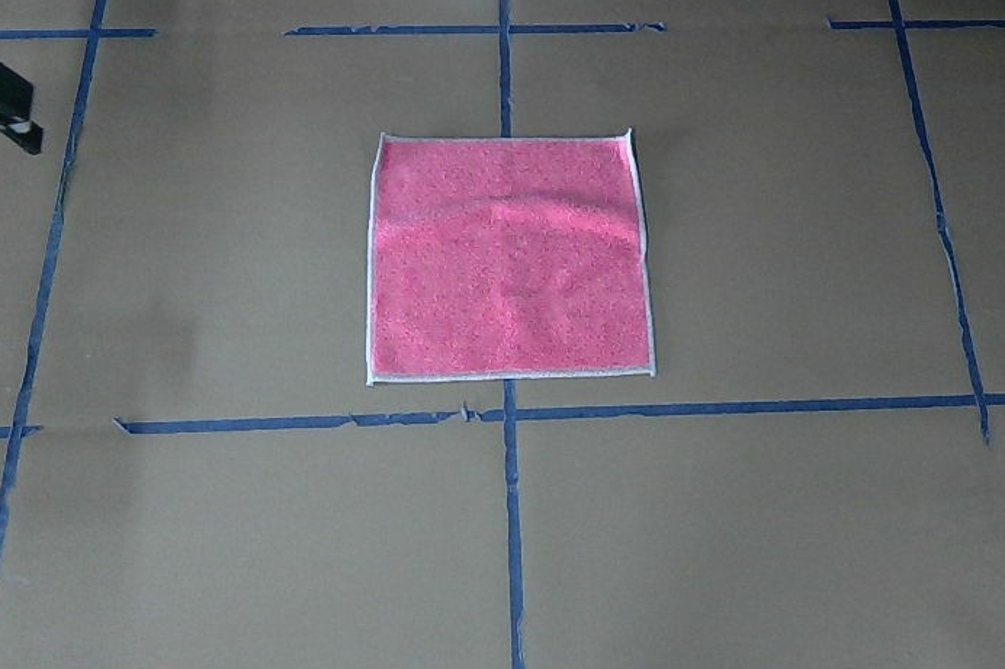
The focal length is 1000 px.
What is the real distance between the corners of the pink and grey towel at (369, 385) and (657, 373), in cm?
24.3
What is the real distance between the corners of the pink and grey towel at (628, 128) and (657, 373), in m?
0.243
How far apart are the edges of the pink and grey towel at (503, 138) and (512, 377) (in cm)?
23.1
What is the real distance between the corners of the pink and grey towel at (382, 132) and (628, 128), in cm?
22.9
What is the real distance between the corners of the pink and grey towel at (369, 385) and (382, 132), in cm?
24.3
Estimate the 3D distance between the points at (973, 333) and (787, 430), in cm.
19.6
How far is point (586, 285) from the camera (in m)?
0.882
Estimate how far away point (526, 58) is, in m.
0.976
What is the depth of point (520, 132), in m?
0.945
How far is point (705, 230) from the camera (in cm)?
91.6
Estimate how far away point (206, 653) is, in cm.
75.1
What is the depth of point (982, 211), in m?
0.935
